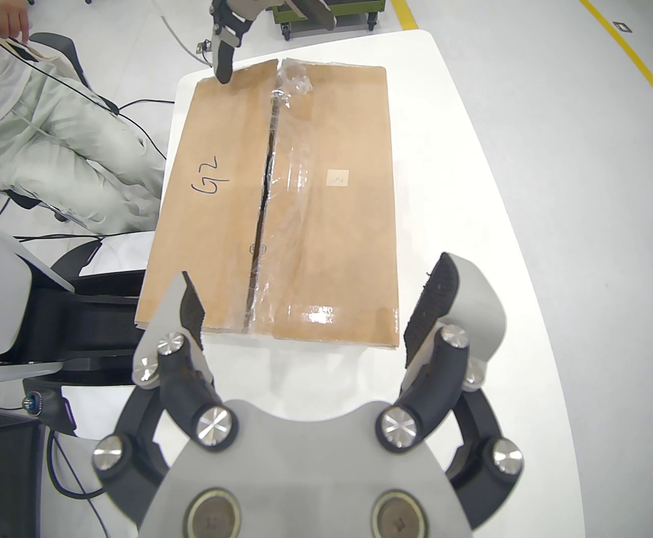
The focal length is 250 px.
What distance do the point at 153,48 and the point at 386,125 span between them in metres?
2.078

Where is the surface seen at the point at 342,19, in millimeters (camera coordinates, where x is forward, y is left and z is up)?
(1359, -162, 1453)

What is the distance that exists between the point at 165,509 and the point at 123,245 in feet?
2.876

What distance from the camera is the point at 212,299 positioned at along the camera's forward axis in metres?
0.211

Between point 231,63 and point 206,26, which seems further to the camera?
point 206,26

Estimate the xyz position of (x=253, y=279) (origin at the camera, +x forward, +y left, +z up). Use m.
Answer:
(0.209, 0.054, -0.017)

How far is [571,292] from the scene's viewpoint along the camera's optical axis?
2.837ft

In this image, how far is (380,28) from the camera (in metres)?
1.329

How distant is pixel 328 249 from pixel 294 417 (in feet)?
0.831

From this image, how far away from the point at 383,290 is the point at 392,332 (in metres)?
0.034

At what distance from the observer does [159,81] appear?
1359 millimetres

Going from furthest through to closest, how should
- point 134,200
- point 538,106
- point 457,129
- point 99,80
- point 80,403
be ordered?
point 99,80, point 538,106, point 134,200, point 80,403, point 457,129

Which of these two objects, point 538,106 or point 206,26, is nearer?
point 538,106

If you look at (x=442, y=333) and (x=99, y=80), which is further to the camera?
(x=99, y=80)

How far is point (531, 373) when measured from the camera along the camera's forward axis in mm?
299

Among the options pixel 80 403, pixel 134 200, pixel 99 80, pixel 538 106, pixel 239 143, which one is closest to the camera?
pixel 239 143

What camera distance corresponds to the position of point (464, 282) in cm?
7.9

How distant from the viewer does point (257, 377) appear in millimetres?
347

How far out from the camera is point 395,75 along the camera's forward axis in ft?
1.505

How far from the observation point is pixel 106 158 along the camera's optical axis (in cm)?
68.7

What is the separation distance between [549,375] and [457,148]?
36.9 cm

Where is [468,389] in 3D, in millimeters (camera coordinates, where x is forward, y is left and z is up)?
(71, -47, -40)

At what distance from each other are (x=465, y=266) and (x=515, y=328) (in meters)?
0.334
